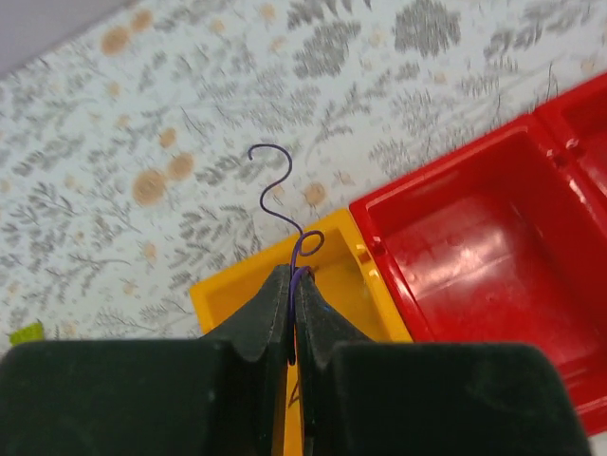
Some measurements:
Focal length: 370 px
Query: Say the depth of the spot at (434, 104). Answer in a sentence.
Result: The camera sees the spot at (434, 104) at a depth of 311 millimetres.
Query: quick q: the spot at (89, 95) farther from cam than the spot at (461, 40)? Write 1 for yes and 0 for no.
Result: 1
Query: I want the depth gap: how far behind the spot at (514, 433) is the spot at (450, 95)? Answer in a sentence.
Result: The spot at (450, 95) is more remote from the camera than the spot at (514, 433) by 279 millimetres.
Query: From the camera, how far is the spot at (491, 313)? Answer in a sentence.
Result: The distance between the lens and the spot at (491, 313) is 265 millimetres.
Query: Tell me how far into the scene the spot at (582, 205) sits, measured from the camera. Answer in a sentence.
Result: The distance from the camera to the spot at (582, 205) is 198 millimetres.
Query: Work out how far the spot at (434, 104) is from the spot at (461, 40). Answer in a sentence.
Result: The distance of the spot at (434, 104) from the spot at (461, 40) is about 63 millimetres.
